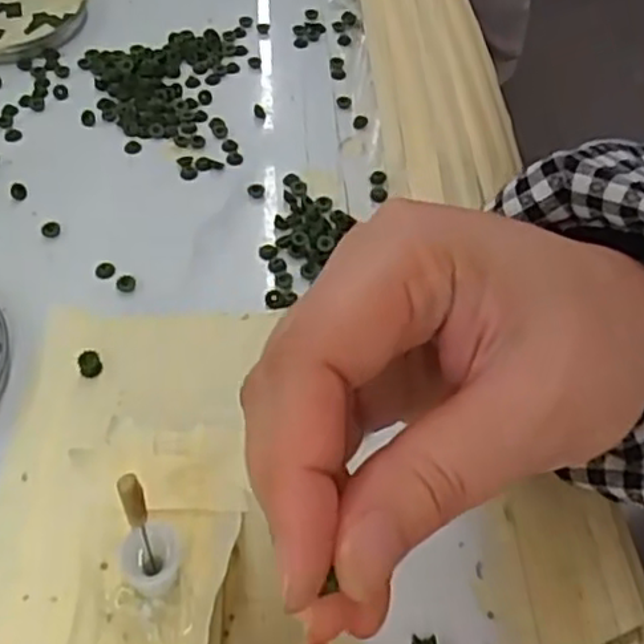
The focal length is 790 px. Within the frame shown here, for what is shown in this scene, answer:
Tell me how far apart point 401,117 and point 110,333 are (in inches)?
6.42

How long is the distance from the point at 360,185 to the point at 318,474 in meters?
0.204

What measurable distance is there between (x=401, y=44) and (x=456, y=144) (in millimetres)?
81

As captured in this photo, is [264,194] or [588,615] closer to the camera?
[588,615]

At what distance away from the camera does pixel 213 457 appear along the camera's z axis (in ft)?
0.762

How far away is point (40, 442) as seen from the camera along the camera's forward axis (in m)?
0.268

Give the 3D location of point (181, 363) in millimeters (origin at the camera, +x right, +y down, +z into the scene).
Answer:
(-50, 13, 288)

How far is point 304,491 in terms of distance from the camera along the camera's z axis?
15.2 centimetres

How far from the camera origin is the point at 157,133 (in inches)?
13.79

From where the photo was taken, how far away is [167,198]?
13.17 inches

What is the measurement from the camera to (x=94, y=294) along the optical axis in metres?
0.302

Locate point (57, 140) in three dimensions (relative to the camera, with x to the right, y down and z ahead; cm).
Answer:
(-11.8, -8.1, 34.6)

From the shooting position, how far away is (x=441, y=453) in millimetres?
167

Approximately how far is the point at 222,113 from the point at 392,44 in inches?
3.94

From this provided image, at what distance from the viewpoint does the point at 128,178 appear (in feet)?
1.110

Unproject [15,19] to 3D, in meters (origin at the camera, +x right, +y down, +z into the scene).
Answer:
(-0.160, -0.157, 0.394)

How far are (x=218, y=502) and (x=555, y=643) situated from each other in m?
0.105

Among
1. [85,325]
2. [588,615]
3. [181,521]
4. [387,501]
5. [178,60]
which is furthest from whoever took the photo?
[178,60]

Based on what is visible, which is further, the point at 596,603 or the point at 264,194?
the point at 264,194

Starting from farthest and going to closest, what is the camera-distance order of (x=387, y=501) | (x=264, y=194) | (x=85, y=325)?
(x=264, y=194) > (x=85, y=325) > (x=387, y=501)

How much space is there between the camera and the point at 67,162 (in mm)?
338

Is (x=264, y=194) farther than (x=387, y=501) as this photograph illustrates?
Yes
